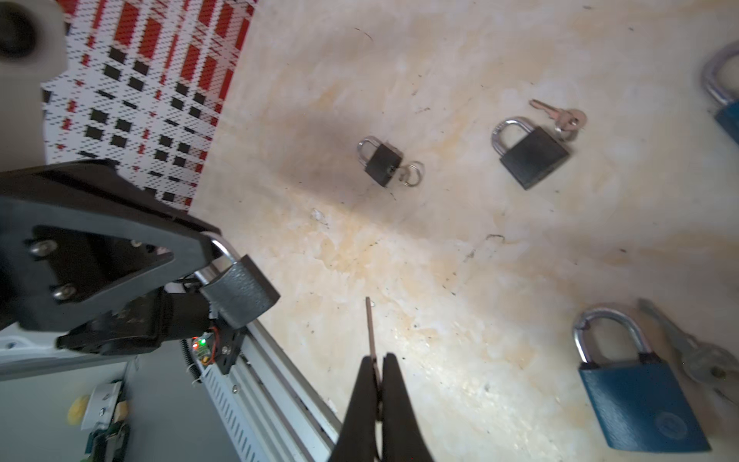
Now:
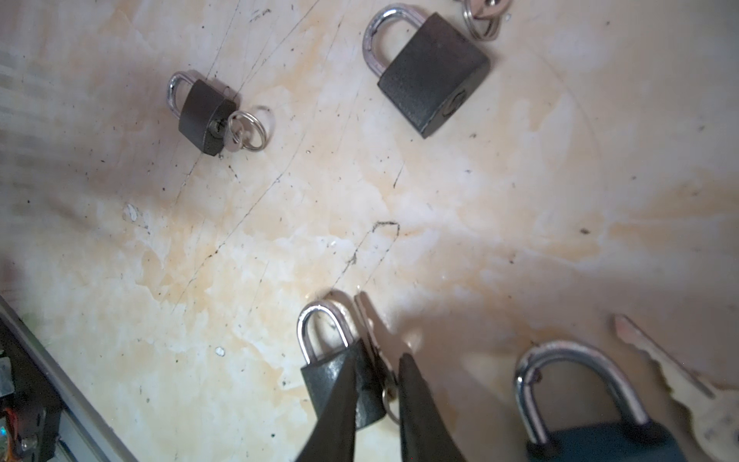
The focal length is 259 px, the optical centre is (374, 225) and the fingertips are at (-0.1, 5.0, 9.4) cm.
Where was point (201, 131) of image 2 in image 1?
[381, 173]
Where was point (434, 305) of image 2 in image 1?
[524, 286]
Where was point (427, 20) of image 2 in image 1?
[534, 130]
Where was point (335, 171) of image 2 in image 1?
[464, 203]
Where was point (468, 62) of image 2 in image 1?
[556, 154]
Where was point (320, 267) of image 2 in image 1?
[448, 258]
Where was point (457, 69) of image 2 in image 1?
[550, 157]
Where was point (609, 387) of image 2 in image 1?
[631, 334]
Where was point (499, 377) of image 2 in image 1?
[563, 330]
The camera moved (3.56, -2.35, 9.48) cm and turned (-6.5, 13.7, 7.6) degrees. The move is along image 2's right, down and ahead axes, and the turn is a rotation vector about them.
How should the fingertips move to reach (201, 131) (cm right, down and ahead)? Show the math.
Same point in image 1: (381, 173)
Lens distortion: small
Corrected for the turn = (381, 173) rotated by (6.5, -13.7, -7.6) degrees = (308, 143)
Parallax in x = 308 - 201 = 107 px
Pixels from centre = 308 - 374 = -66 px
Depth = (focal length * move right - pixels from centre * move ahead) / parallax = (259 * 3.56 - (-66) * 9.48) / 107 = (922.04 - (-625.68)) / 107 = 1547.72 / 107 = 14.5 cm
Right of the camera ~ -9.7 cm
Down from the camera ~ -5.0 cm
Offset = (right, down, depth) - fingertips = (-9.7, -5.0, 14.5) - (-0.1, 5.0, 9.4) = (-9.6, -10.0, 5.1) cm
Between the fingers? no
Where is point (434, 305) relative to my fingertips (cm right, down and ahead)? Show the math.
Same point in image 1: (524, 286)
Lens distortion: small
Corrected for the turn = (524, 286) rotated by (6.5, -13.7, -7.6) degrees = (453, 237)
Parallax in y = 237 - 305 = -68 px
Pixels from centre = 237 - 225 = 12 px
Depth = (focal length * move down - pixels from centre * move ahead) / parallax = (259 * (-2.35) - 12 * 9.48) / (-68) = (-608.65 - 113.76) / (-68) = -722.41 / (-68) = 10.6 cm
Right of the camera ~ 2.5 cm
Down from the camera ~ 3.1 cm
Offset = (right, down, depth) - fingertips = (2.5, 3.1, 10.6) - (-0.1, 5.0, 9.4) = (2.6, -1.9, 1.2) cm
Between the fingers? no
